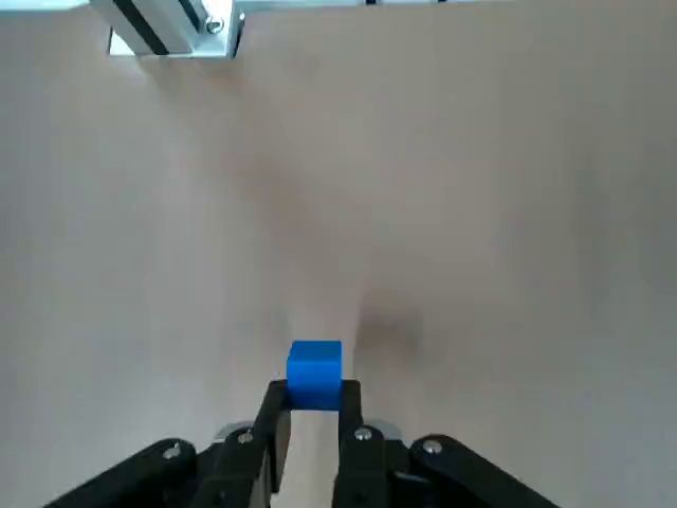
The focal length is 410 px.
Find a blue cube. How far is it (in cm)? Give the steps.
Pixel: (313, 370)
Endpoints: (314, 341), (314, 410)
Apparent span = 410 − 341 = 69 px
Real span ≈ 2.6 cm
Distance = focal length × real span ÷ apparent span = 410 × 2.6 ÷ 69 = 15.4 cm
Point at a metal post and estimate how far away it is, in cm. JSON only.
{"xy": [168, 25], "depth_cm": 22.9}
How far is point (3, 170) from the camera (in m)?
0.245
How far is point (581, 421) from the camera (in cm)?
18.9
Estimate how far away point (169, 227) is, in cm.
22.8
